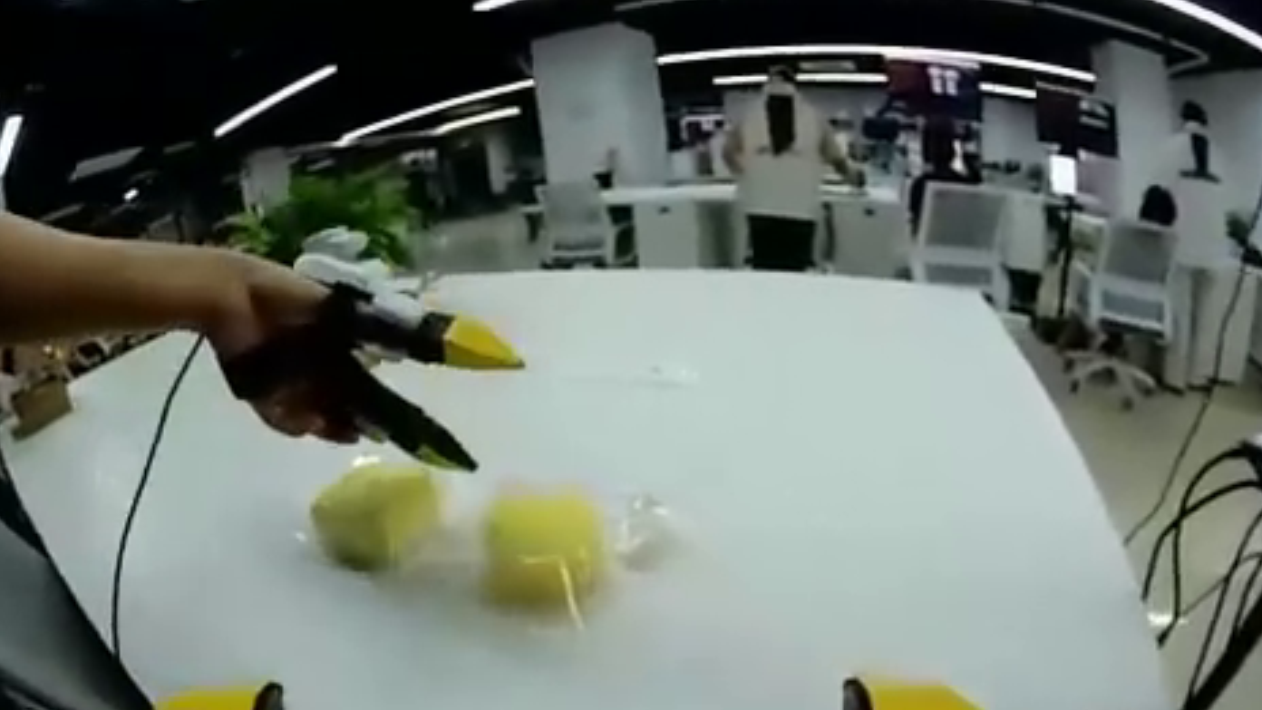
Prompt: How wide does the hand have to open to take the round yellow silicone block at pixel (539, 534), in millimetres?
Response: about 77 millimeters

